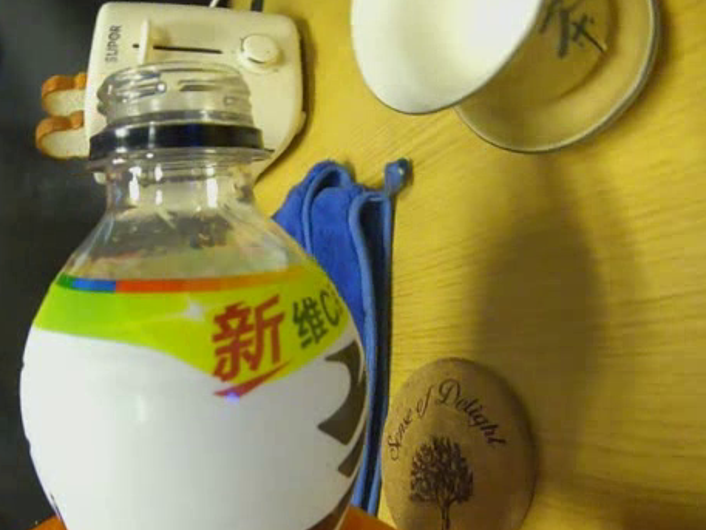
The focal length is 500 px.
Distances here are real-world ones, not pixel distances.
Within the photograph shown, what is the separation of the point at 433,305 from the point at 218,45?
272mm

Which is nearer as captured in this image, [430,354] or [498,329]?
[498,329]

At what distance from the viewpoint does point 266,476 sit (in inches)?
2.59

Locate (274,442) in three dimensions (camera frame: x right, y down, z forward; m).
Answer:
(-0.010, 0.029, 0.066)

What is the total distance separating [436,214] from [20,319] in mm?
535

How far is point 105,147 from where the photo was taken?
74mm

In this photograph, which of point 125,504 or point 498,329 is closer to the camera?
point 125,504

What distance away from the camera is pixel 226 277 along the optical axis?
0.070m

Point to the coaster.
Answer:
(458, 456)

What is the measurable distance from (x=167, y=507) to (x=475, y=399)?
5.94 inches

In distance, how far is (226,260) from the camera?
0.073 meters

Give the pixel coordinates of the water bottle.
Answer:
(195, 456)

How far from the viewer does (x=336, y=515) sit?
80 millimetres

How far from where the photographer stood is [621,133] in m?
0.147

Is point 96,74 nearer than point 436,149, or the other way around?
point 436,149

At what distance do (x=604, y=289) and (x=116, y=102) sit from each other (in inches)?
6.04

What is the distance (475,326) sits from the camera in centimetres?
20.6

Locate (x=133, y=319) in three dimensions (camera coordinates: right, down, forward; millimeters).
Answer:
(-30, 8, 63)

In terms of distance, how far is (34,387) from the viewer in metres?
0.064
